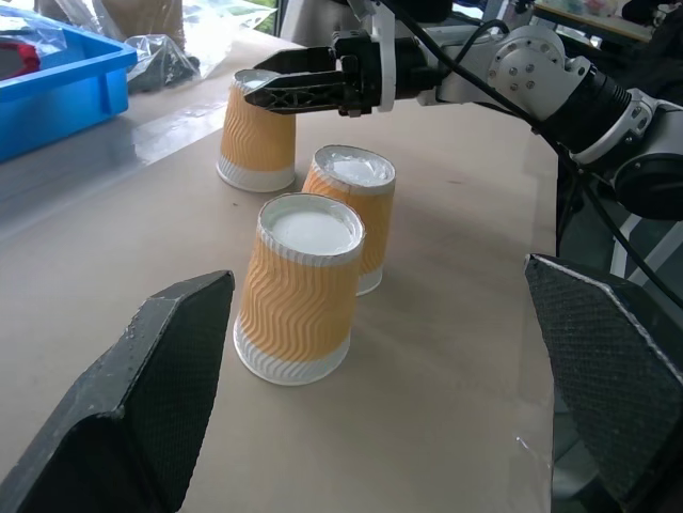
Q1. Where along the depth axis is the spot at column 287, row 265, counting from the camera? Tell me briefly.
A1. The spot at column 287, row 265 is at a depth of 19.0 centimeters.

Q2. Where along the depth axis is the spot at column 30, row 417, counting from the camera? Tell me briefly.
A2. The spot at column 30, row 417 is at a depth of 19.0 centimeters.

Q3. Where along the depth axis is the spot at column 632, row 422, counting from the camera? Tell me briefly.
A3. The spot at column 632, row 422 is at a depth of 6.4 centimeters.

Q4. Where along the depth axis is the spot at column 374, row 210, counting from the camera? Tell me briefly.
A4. The spot at column 374, row 210 is at a depth of 25.4 centimeters.

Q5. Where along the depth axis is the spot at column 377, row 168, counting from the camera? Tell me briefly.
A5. The spot at column 377, row 168 is at a depth of 25.8 centimeters.

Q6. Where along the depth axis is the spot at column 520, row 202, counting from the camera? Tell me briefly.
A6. The spot at column 520, row 202 is at a depth of 44.1 centimeters.

